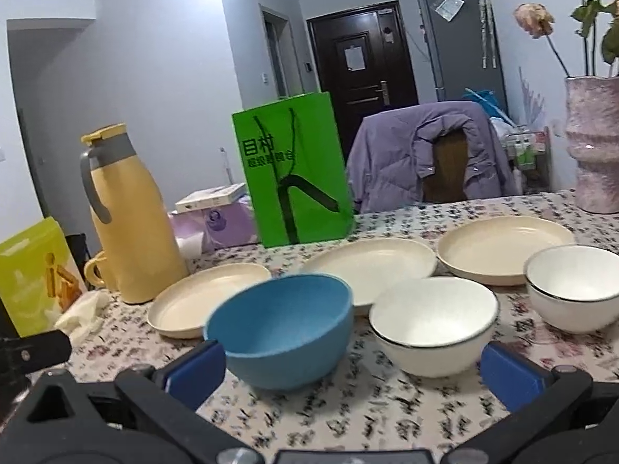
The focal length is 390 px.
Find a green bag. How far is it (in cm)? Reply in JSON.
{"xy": [293, 164], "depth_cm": 71.5}
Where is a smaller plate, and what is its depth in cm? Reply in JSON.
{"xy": [179, 314], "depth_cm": 57.2}
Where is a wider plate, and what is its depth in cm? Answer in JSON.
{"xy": [489, 252], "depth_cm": 57.0}
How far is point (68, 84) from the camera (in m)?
2.950
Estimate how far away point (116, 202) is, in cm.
58.0
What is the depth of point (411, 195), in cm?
136.7
